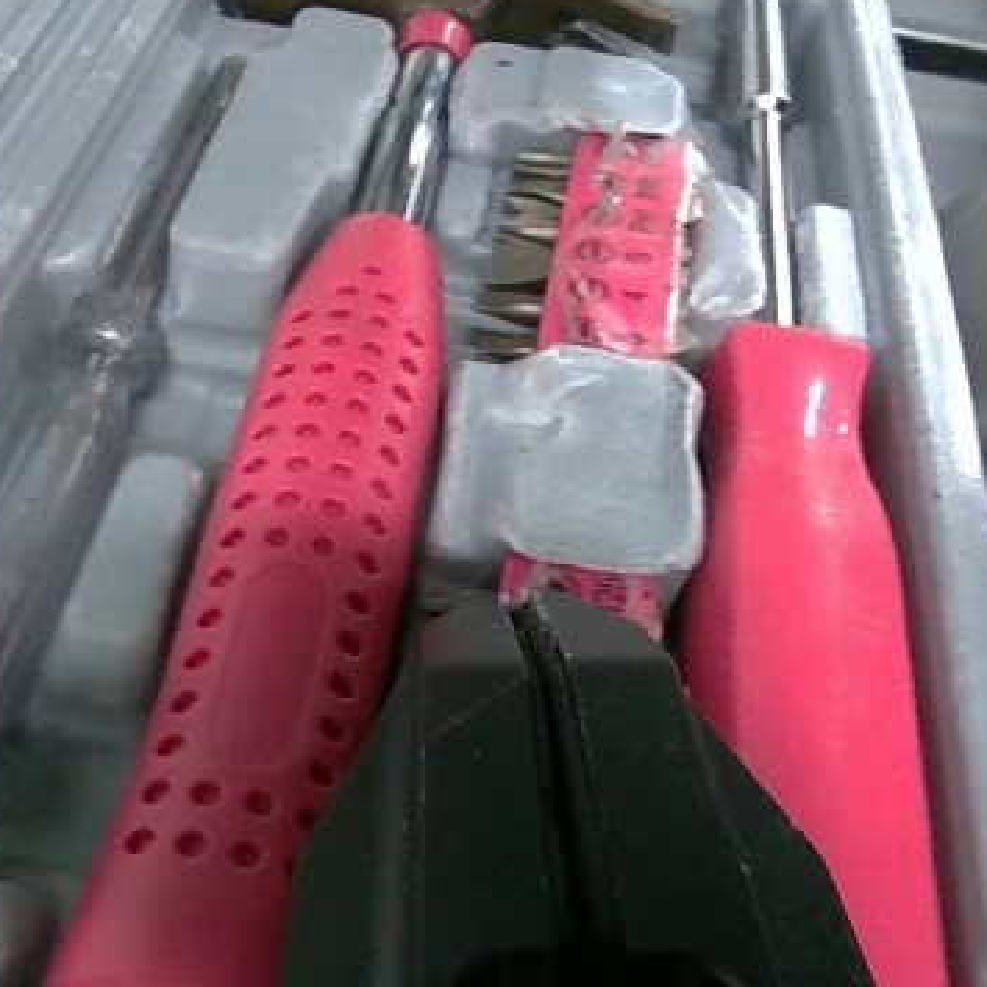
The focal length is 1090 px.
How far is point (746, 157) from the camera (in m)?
0.16
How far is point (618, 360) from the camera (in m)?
0.12
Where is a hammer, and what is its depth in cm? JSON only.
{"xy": [165, 966], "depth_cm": 7.9}
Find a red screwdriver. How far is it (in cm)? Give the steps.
Position in the image: (796, 640)
Edge pixels: (698, 570), (894, 547)
Span in pixels = √((894 − 698)² + (570 − 547)²) = 197 px
Physical span ≈ 2.0 cm
Depth = focal length × physical span ÷ span in pixels = 1090 × 2.0 ÷ 197 = 11.1 cm
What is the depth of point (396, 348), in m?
0.12
